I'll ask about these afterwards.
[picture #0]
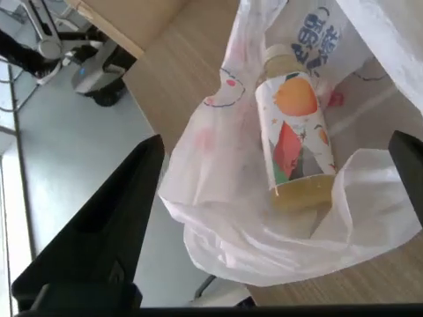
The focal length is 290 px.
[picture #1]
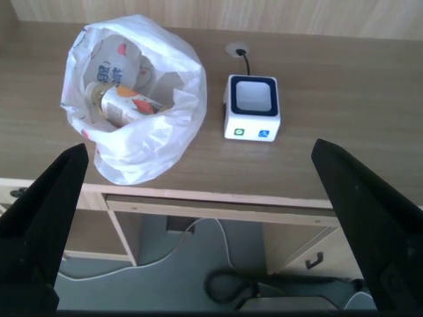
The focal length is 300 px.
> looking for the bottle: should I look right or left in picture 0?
right
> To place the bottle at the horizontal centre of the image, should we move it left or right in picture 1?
right
